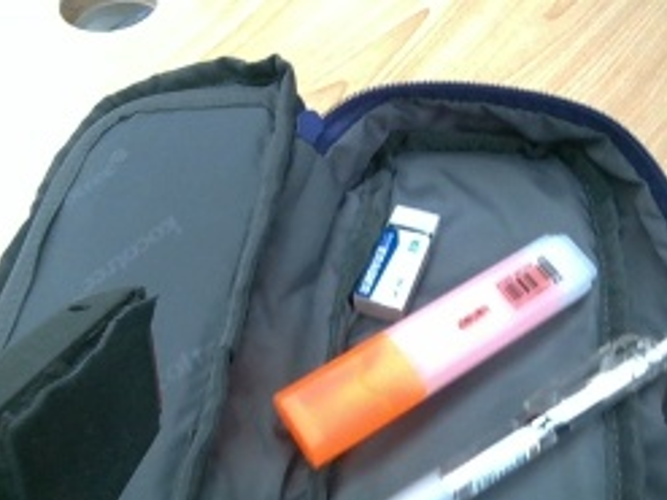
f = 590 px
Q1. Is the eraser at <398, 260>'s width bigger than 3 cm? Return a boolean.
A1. False

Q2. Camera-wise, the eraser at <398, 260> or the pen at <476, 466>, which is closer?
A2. The pen.

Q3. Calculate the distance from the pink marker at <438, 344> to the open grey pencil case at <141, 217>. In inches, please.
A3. About 4.3 in apart.

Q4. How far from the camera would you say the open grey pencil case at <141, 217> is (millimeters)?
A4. Approximately 199 mm.

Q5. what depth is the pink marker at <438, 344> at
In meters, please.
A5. 0.181 m or so.

